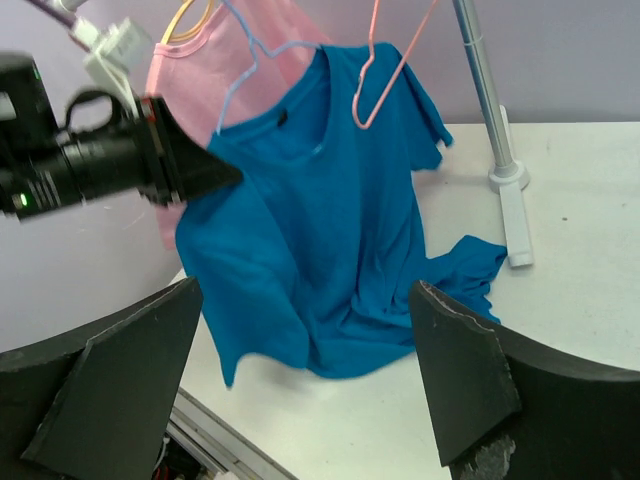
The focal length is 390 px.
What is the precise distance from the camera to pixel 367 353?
540 millimetres

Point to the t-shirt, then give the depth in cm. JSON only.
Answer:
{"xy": [320, 220], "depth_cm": 50.6}

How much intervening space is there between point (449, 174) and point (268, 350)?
18.09 inches

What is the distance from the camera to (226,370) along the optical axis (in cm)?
46.5

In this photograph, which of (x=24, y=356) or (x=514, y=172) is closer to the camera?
(x=24, y=356)

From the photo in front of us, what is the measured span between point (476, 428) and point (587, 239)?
21.60 inches

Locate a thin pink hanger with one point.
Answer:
(389, 86)

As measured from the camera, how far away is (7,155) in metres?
0.285

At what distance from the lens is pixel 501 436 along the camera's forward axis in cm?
7.9

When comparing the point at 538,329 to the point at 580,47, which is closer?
the point at 538,329

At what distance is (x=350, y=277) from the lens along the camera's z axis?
0.552 metres

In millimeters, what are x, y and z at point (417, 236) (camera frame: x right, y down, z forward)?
(154, -15, 622)

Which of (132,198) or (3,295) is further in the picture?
(132,198)

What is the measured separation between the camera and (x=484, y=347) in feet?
0.288

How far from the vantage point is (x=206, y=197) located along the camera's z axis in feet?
1.334

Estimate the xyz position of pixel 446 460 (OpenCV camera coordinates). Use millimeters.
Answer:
(35, 60, 109)

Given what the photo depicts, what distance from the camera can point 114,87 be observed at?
0.322 m

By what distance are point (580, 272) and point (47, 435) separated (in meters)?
0.583

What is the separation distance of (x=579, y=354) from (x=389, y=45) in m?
0.458
